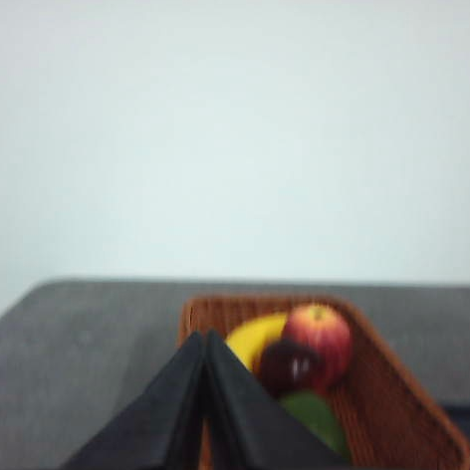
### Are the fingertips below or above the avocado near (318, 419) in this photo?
above

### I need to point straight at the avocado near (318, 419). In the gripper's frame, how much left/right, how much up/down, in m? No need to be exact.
right 0.07 m, down 0.14 m

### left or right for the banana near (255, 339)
right

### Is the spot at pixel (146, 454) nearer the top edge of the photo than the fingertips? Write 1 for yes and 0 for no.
0

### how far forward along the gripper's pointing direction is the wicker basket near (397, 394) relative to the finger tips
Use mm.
182 mm

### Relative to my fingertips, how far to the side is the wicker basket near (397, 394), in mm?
right 148 mm

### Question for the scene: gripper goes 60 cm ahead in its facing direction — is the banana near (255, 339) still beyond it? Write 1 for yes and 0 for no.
0

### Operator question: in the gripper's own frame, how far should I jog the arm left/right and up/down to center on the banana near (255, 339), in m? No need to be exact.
right 0.05 m, down 0.17 m

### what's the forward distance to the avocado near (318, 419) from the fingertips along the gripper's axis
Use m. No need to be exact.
0.13 m

